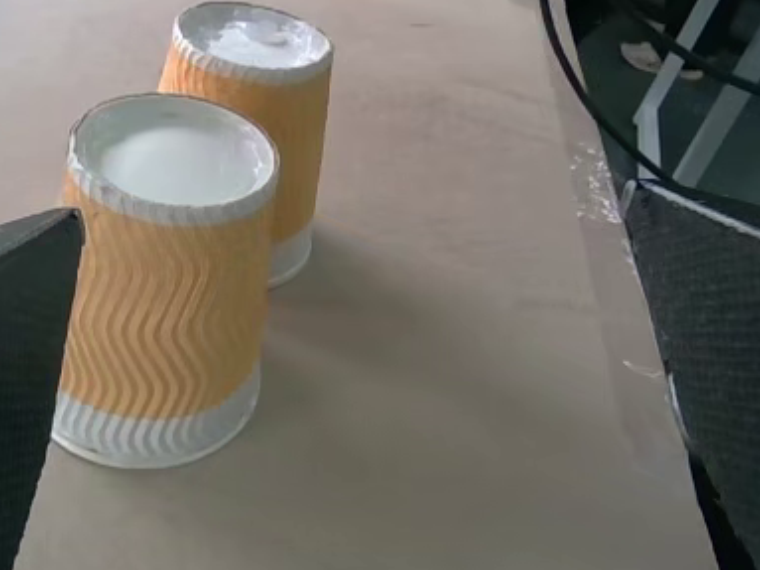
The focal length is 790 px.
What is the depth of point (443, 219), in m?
0.35
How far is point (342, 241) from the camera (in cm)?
32.2
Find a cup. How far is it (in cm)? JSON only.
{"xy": [171, 177], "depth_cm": 20.1}
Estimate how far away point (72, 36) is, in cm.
41.4
